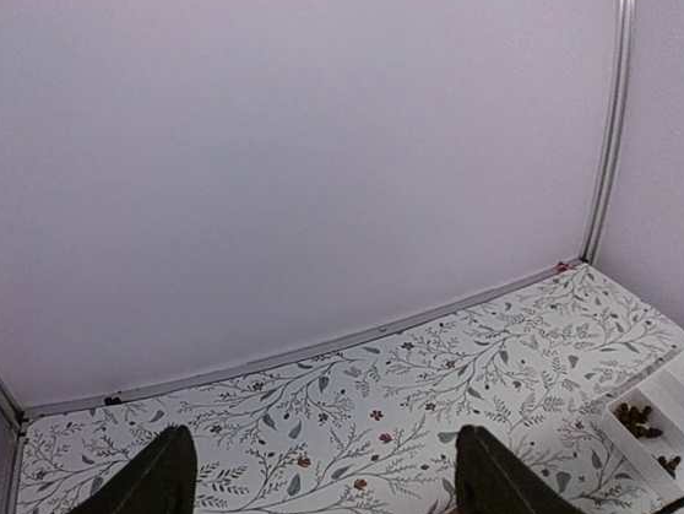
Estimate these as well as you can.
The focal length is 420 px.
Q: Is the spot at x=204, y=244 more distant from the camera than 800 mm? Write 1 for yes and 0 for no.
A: 0
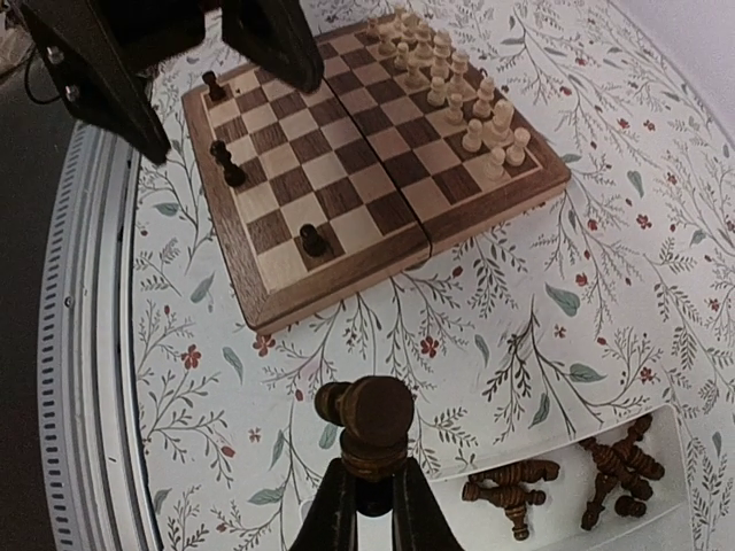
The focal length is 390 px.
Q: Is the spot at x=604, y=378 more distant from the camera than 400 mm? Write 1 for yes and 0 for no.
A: 0
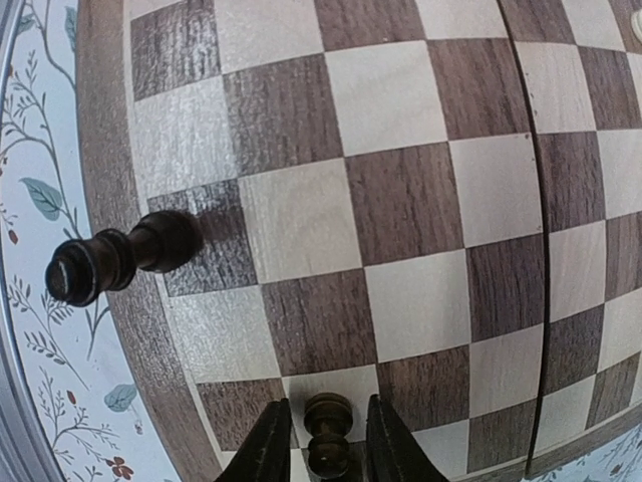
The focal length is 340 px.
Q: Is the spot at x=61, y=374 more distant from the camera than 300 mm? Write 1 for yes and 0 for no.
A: 0
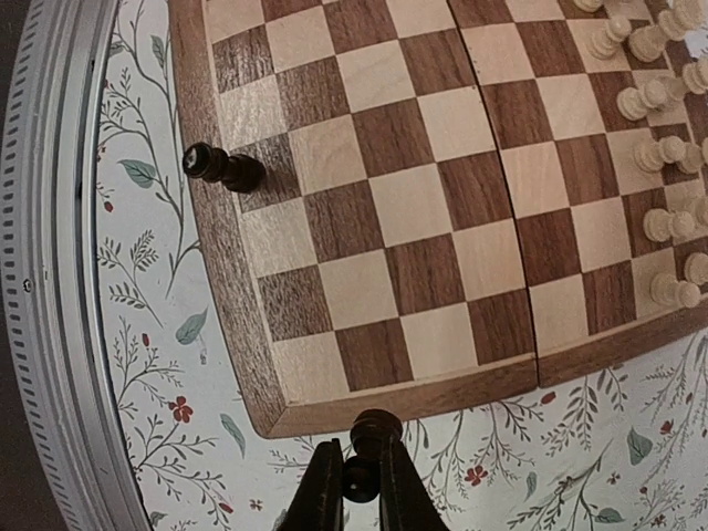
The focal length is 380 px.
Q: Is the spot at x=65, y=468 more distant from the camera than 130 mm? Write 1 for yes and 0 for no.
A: 1
